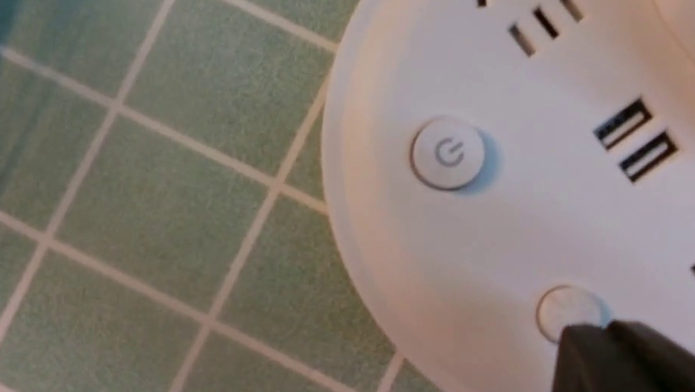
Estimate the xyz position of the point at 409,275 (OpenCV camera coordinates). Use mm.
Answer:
(13, 17, 147)

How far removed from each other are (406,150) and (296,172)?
0.041m

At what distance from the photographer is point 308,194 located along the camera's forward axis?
17.8 cm

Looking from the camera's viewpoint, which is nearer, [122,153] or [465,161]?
[465,161]

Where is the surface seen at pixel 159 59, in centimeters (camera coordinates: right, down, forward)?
(-4.9, -3.6, 18.1)

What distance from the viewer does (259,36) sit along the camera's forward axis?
18.1 centimetres

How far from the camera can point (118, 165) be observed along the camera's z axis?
0.589 ft

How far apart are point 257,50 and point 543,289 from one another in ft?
0.307

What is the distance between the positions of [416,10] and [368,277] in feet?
0.194

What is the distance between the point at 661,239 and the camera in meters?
0.145

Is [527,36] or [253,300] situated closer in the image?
[527,36]

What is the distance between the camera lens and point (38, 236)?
0.587 ft

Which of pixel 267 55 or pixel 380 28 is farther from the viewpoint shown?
pixel 267 55

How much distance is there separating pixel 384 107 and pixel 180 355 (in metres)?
0.083

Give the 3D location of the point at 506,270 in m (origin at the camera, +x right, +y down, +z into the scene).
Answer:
(0.033, 0.016, 0.145)

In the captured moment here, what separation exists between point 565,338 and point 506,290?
0.098 ft

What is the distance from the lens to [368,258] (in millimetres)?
149

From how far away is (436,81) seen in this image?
14.8cm

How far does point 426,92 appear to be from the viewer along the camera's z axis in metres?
0.148

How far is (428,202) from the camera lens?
14.7 centimetres

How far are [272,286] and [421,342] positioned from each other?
46 mm
